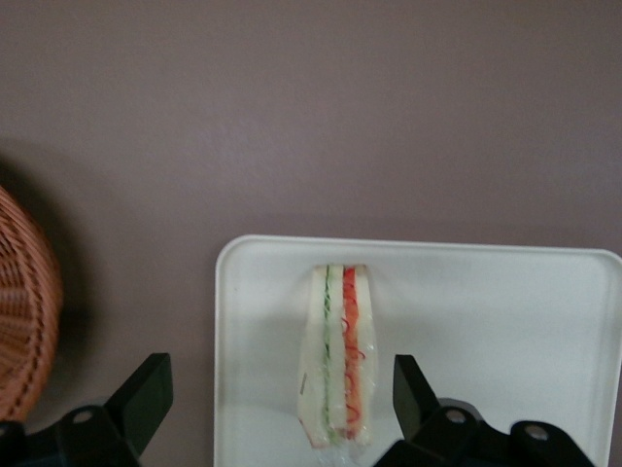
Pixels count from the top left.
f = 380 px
Question: Tell which is farther away: the surface at (336, 430) or the surface at (21, 203).
Answer: surface at (21, 203)

Question: i need the depth for the surface at (426, 196)
In inches, please. Leave out the unit.
Answer: 13.5

Question: Please estimate how far the surface at (21, 203) lies from the surface at (188, 156). In inches, please. Leave out the unit.
Answer: 6.2

Question: Estimate the distance between the camera and the surface at (188, 156). In inches, please. Leave out the unit.
Answer: 13.3

Question: distance camera the surface at (550, 200)
In inches, please. Leave out the unit.
Answer: 13.6

Question: Depth reading at the surface at (560, 325), in inches? Leave out the unit.
Answer: 14.0

Question: Can you tell how far the surface at (598, 418) is from the camera, in inches? Leave out the unit.
Answer: 14.3

